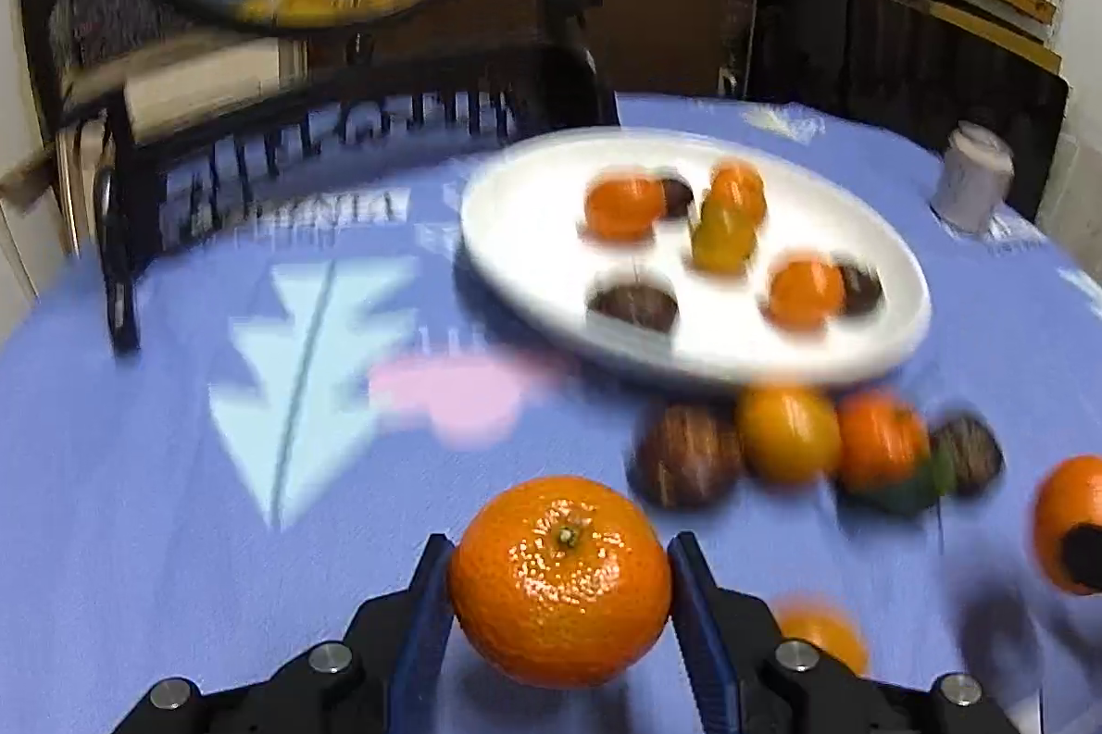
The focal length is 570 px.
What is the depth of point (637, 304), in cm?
23.1
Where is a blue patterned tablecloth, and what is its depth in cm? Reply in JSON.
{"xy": [112, 541], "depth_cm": 16.5}
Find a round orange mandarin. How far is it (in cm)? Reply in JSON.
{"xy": [561, 580], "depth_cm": 9.7}
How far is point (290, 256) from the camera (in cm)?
30.0
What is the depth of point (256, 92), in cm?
27.7
